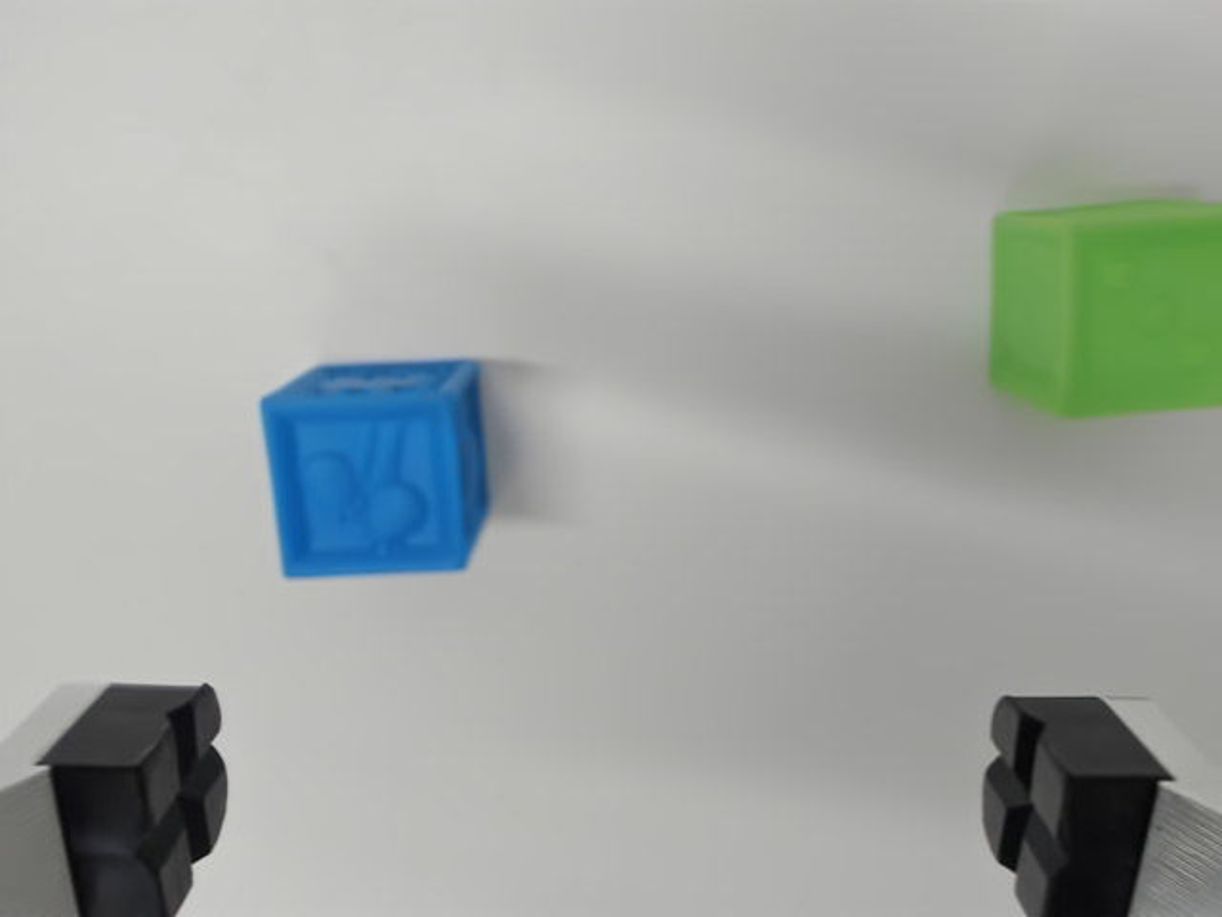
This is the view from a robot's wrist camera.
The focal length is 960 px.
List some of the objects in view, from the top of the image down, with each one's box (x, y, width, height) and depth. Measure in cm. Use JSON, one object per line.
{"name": "green block", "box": [991, 201, 231, 215], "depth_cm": 26.0}
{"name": "blue block", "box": [262, 361, 227, 216], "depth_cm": 27.5}

